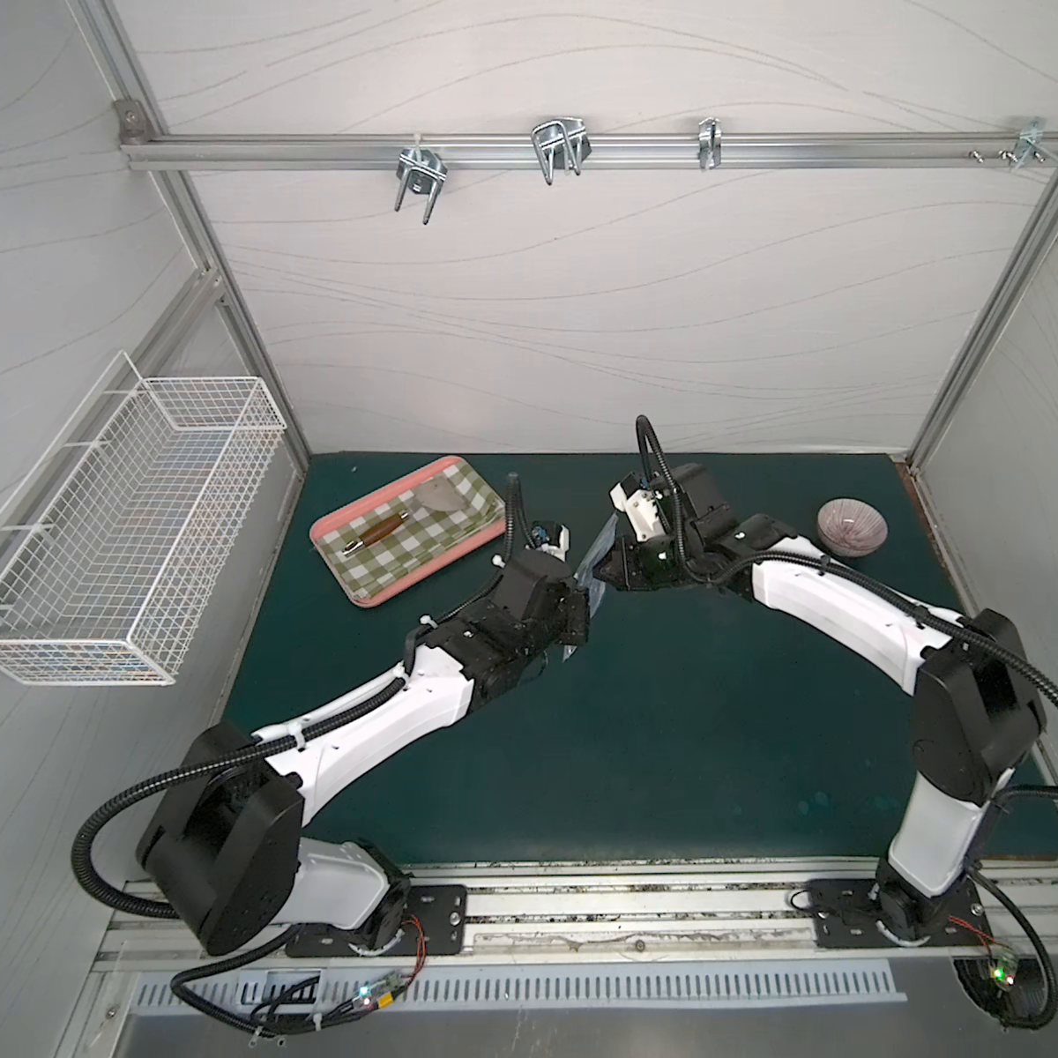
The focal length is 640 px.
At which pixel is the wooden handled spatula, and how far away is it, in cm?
(437, 492), 115.7 cm
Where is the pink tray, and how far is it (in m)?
(376, 546), 1.092 m
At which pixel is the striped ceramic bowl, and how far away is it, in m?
(850, 527), 1.116 m
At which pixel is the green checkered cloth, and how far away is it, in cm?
(424, 521), 113.2 cm
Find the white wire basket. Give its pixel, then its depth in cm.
(160, 478), 77.0 cm
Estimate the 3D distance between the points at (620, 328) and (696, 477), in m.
0.494
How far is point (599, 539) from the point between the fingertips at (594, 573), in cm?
4.9
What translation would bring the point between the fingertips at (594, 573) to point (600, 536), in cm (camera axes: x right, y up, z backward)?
0.9, 4.9, -1.4
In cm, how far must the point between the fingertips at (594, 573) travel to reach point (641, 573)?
10.9
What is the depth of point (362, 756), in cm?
49.6
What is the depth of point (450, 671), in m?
0.569
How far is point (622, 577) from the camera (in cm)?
75.3
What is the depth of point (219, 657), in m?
0.980
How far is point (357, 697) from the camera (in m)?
0.511
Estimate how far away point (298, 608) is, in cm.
102.9
